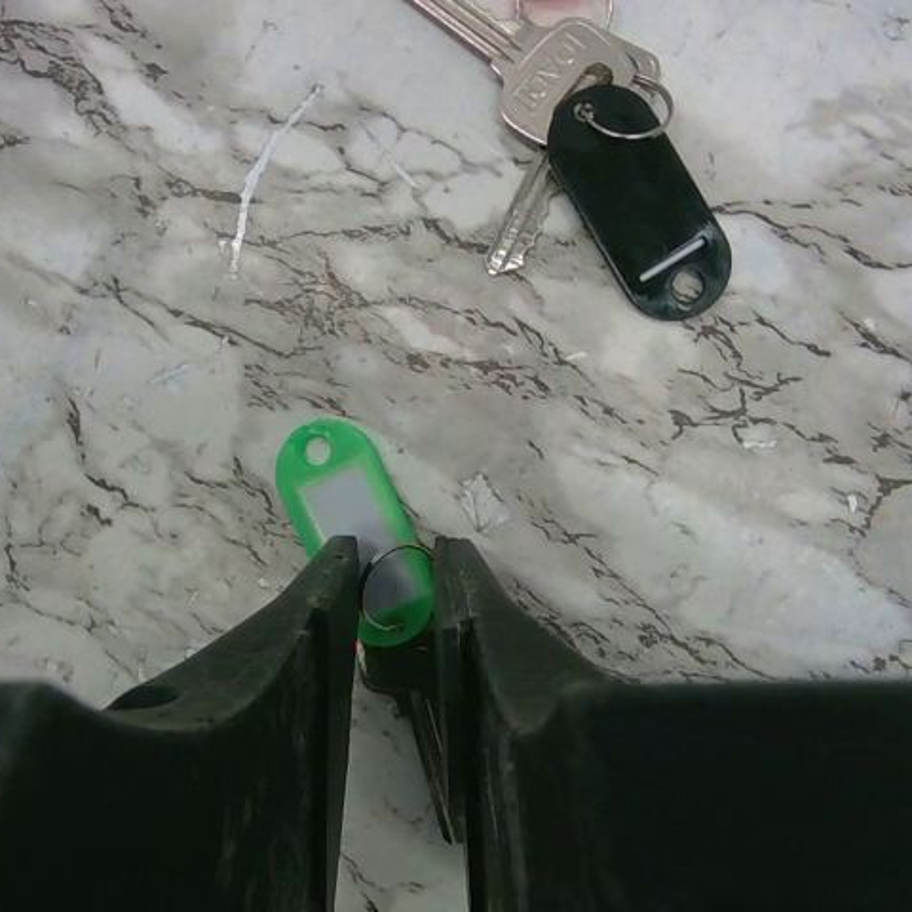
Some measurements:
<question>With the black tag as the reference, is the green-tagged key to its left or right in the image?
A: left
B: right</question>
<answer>A</answer>
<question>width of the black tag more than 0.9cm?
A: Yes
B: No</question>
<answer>A</answer>
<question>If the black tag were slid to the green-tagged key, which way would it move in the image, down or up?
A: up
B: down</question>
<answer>B</answer>
